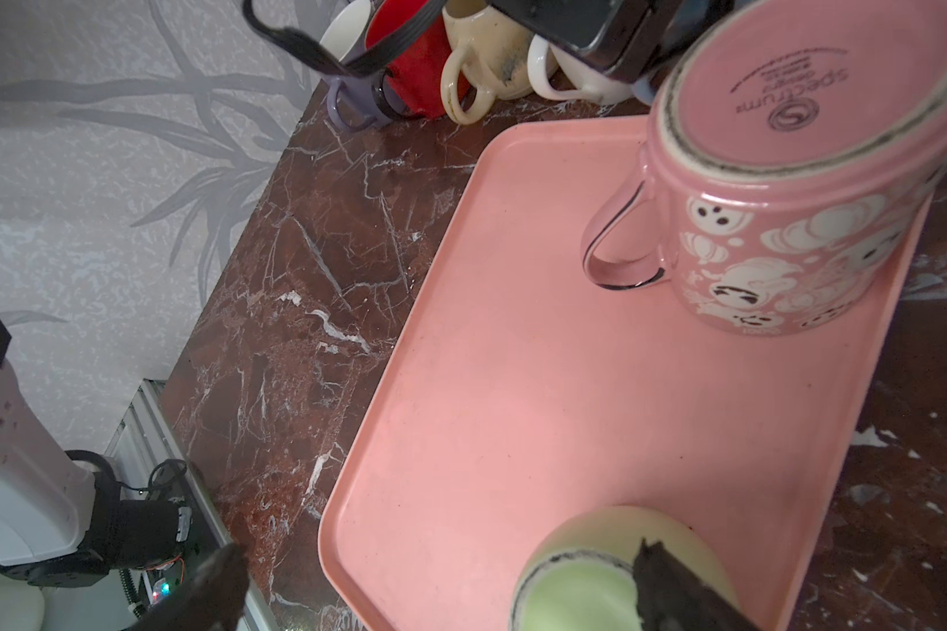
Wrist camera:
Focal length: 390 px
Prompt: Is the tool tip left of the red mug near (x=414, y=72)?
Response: Nope

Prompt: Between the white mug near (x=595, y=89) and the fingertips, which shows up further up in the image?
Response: In the image, the white mug near (x=595, y=89) appears further up.

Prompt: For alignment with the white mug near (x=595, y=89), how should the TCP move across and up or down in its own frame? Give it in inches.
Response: Aligning the claw with the white mug near (x=595, y=89) in the gripper frame takes 4.7 in right and 4.5 in up.

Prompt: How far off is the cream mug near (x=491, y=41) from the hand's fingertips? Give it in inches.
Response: My estimate: 13.2 in.

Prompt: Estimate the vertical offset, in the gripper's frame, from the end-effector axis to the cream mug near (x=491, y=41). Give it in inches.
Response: In the end effector's frame, the vertical correction needed to align with the cream mug near (x=491, y=41) is 5.7 in up.

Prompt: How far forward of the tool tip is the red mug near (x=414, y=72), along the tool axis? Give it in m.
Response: The red mug near (x=414, y=72): 0.375 m.

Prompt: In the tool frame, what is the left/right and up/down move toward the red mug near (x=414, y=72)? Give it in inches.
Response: The sideways and vertical offset from the gripper's axis to the red mug near (x=414, y=72) is 0.6 in left and 5.3 in up.

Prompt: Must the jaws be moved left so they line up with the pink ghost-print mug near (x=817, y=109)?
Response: Nope

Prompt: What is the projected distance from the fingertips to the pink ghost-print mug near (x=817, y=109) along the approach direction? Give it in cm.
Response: The pink ghost-print mug near (x=817, y=109) is 7.6 cm ahead.

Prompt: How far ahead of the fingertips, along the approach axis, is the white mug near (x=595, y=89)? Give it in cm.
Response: 26.8 cm forward.

